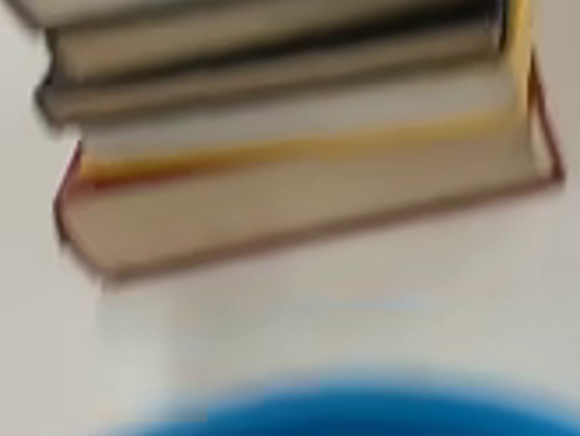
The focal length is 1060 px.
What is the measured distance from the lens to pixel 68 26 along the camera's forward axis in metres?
0.326

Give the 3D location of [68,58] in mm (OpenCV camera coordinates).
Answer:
(-68, -49, 334)

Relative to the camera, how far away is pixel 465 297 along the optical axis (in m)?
0.345

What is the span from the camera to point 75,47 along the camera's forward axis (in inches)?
13.03

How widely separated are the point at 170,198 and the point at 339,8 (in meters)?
0.094

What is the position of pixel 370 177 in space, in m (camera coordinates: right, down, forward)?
(0.027, -0.014, 0.360)

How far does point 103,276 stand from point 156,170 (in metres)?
0.057

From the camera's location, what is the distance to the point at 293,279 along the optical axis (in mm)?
375

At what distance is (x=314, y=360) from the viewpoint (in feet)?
1.125

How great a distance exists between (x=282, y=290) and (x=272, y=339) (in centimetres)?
2.3

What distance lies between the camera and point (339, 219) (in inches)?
14.73

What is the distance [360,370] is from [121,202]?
10.3 cm

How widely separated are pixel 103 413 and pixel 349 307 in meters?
0.089

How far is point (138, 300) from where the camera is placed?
39.1 centimetres

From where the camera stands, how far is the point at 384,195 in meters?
0.365

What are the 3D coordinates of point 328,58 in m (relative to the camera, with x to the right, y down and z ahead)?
(0.012, -0.049, 0.327)

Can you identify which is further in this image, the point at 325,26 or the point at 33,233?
the point at 33,233

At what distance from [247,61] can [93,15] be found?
47mm

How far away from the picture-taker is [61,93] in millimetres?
343
